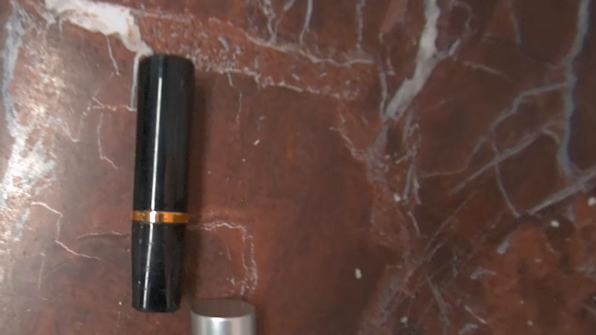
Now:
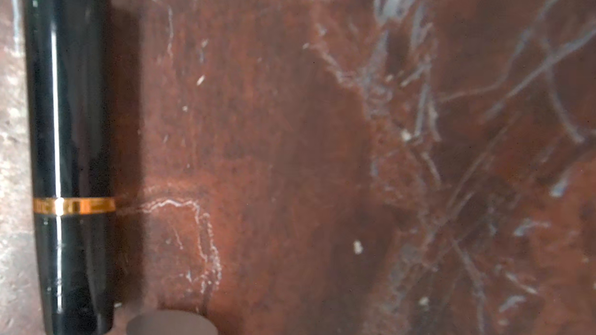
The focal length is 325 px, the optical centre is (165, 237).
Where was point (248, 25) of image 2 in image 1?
[293, 109]
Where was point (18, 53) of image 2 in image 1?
[131, 109]
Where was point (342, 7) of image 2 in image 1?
[358, 106]
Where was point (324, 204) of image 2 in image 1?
[336, 239]
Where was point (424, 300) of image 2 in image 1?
[404, 319]
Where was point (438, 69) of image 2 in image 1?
[421, 155]
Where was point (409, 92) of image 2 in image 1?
[400, 168]
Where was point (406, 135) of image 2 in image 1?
[397, 198]
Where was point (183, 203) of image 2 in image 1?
[235, 226]
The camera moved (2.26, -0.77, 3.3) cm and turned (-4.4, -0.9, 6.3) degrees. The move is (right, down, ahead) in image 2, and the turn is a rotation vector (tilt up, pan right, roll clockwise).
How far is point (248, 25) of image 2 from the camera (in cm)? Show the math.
Match in image 1: (293, 109)
Lens distortion: small, but non-square pixels can throw off triangulation
Depth ≈ 8.4 cm
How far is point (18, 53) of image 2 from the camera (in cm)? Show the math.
Match in image 1: (131, 109)
Lens distortion: small, but non-square pixels can throw off triangulation
Depth ≈ 8.6 cm
